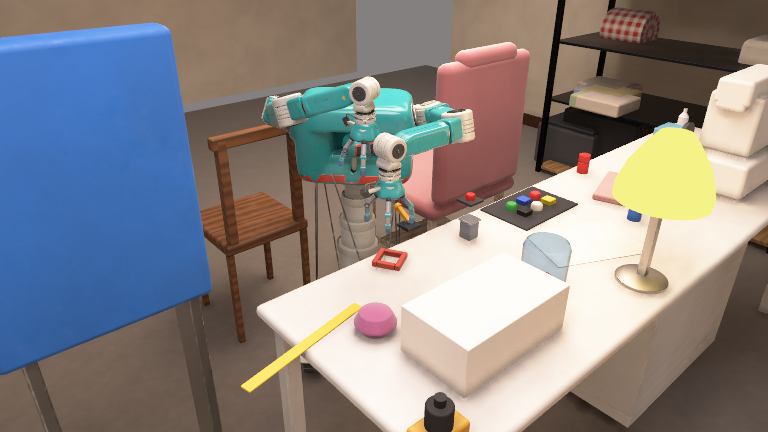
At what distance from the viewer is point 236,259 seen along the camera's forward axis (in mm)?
3170

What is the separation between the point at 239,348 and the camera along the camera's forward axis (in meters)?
2.506

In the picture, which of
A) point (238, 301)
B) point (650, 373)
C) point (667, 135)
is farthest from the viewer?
point (238, 301)

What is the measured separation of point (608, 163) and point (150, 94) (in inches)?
72.66

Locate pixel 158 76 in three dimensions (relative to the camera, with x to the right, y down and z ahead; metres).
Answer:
(-0.479, -0.296, 1.204)

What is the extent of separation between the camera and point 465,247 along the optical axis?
68.77 inches

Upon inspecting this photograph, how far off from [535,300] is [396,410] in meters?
0.397

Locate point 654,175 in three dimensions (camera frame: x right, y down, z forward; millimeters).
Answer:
(652, -98, 1367)

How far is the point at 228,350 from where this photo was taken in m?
2.494

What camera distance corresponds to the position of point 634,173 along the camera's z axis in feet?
4.619

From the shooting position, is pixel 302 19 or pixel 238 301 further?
pixel 302 19

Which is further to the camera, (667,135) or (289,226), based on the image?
(289,226)

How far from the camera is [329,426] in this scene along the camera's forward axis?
2119mm

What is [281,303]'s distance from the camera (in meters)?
1.485

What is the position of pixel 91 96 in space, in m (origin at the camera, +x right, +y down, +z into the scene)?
(-0.584, -0.238, 1.132)

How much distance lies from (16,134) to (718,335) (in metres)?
2.790

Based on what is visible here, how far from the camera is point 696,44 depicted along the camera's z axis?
376.5 cm

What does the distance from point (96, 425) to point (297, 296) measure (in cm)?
118.3

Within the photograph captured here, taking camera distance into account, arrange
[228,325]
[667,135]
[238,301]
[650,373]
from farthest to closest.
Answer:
[228,325] > [238,301] > [650,373] > [667,135]

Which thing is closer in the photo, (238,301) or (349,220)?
(349,220)

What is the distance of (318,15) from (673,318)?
5.617 m

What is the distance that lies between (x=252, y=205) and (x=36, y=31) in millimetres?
3536

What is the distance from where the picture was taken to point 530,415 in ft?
3.791
